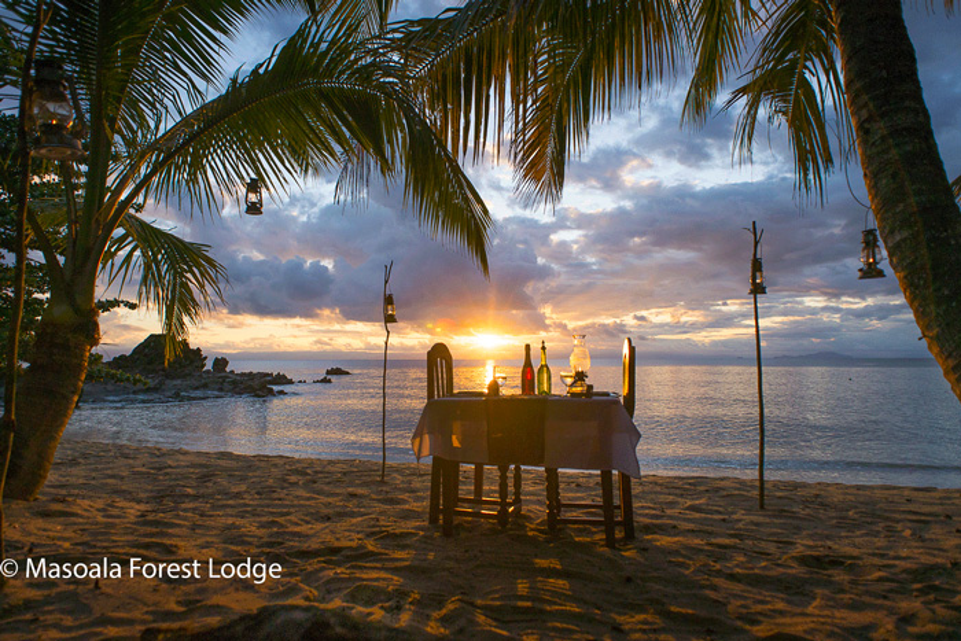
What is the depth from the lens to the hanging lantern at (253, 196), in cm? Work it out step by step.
Opposite edges: (253, 177), (253, 215)
Real size across the view ≈ 40.9 cm
Size in the image = 215 − 177 = 38 px
Focal length ≈ 480 px
Distance = focal length × real size ÷ size in the image = 480 × 40.9 ÷ 38 = 516.6 cm
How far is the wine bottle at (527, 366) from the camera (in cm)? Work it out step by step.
Opposite edges: (528, 343), (528, 395)
Real size across the view ≈ 37.6 cm
Size in the image = 395 − 343 = 52 px
Distance = focal length × real size ÷ size in the image = 480 × 37.6 ÷ 52 = 347.1 cm
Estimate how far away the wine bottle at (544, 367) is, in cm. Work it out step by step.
Opposite edges: (543, 340), (543, 395)
Real size across the view ≈ 39.4 cm
Size in the image = 395 − 340 = 55 px
Distance = focal length × real size ÷ size in the image = 480 × 39.4 ÷ 55 = 343.9 cm
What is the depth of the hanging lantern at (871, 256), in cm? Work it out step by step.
Opposite edges: (868, 228), (872, 279)
Real size across the view ≈ 37.3 cm
Size in the image = √((872 − 868)² + (279 − 228)²) = 51 px
Distance = focal length × real size ÷ size in the image = 480 × 37.3 ÷ 51 = 351.1 cm
